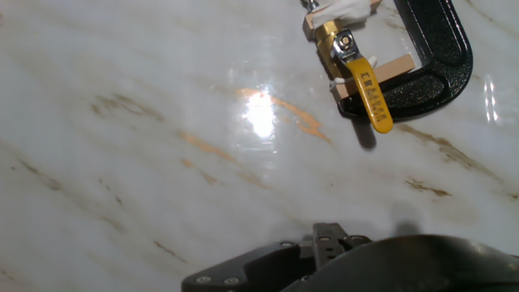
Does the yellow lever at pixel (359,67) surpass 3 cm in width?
Nope
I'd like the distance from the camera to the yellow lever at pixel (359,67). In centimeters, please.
31.0
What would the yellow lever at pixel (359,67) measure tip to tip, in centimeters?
6.8
